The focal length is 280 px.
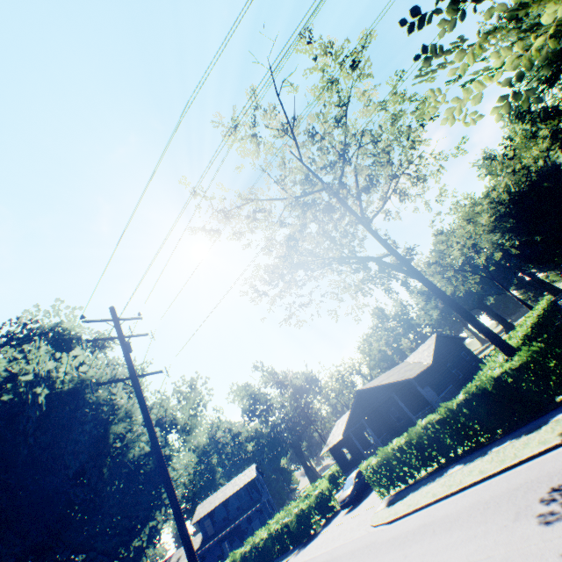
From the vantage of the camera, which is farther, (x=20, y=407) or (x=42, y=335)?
(x=42, y=335)

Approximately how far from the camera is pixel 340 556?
47.0 ft

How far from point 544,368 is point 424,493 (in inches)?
313

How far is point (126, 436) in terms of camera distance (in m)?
17.9

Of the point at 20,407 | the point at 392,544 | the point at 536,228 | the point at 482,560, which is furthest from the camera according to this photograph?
the point at 536,228

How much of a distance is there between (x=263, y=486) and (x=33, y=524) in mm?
44554

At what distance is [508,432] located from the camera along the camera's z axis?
41.9ft

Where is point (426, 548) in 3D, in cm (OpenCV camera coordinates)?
(479, 881, 926)

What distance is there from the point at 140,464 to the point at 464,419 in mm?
19850

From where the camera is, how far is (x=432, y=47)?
1831mm

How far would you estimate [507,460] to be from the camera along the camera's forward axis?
34.1 ft

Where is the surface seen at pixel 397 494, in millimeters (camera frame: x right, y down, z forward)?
(6793, 12484, 16406)

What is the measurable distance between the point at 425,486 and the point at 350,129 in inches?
795

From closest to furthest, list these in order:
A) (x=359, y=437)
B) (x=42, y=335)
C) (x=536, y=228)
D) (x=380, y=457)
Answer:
(x=380, y=457)
(x=42, y=335)
(x=359, y=437)
(x=536, y=228)

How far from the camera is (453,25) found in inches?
68.9

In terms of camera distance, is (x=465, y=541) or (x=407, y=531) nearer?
(x=465, y=541)

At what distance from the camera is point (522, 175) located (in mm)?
37781

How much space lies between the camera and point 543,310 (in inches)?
1379

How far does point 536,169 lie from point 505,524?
5199cm

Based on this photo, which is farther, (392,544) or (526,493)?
(392,544)

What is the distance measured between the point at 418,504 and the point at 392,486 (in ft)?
16.7

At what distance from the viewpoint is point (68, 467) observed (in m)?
17.8

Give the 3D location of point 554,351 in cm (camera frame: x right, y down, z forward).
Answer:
(1143, 295, 1174)
